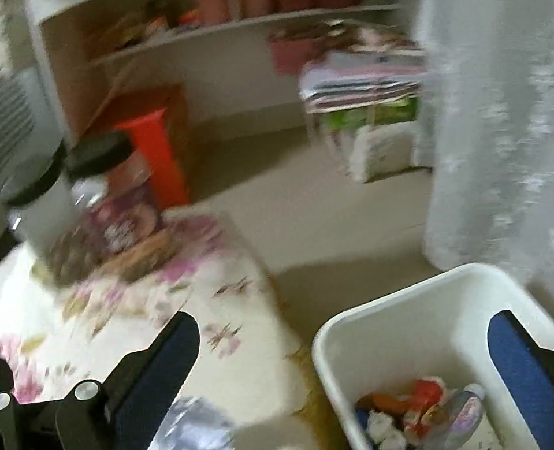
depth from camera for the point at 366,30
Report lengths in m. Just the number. 0.766
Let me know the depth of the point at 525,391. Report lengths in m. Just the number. 0.070
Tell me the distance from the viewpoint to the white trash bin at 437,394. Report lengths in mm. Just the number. 414
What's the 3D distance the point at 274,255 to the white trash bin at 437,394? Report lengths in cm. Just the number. 48.3
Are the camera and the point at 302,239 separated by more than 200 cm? no
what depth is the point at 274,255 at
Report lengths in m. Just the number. 0.811
